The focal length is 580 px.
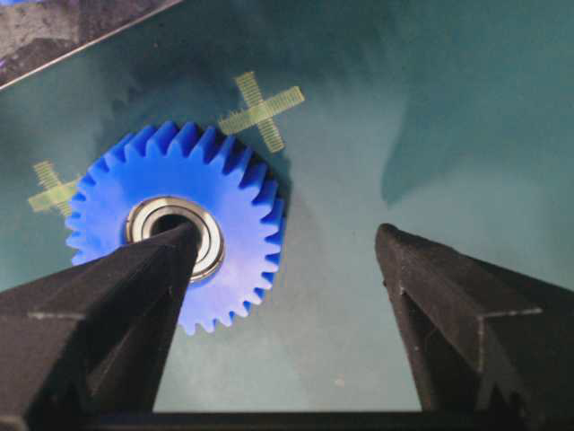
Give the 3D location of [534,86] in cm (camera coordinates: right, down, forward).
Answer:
(7.0, -3.8, 16.1)

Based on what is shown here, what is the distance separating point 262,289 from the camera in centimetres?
18.3

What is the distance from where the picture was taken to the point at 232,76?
0.168m

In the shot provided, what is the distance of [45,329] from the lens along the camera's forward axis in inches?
3.39

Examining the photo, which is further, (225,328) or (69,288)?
(225,328)

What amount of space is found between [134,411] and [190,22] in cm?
10.4

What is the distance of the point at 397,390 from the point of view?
0.702ft

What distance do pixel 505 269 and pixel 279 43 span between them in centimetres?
8.7

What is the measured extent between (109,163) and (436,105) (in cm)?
9.4

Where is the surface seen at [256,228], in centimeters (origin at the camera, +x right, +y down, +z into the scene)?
(-0.8, 0.1, 16.8)

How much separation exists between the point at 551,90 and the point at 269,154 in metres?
0.082

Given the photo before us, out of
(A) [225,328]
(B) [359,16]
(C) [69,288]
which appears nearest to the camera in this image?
(C) [69,288]

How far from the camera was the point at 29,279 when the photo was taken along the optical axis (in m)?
0.205

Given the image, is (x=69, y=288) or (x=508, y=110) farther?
(x=508, y=110)

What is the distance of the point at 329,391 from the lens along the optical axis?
8.54 inches

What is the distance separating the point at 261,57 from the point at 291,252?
0.206ft

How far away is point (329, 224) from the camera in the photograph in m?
0.186

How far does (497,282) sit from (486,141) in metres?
0.072

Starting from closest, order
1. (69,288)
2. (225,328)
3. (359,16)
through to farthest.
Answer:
(69,288), (359,16), (225,328)

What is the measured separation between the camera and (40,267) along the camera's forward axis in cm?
20.1

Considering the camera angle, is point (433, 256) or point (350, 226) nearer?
point (433, 256)

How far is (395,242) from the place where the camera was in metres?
0.147

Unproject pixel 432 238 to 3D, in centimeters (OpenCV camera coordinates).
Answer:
(4.7, 0.5, 18.5)
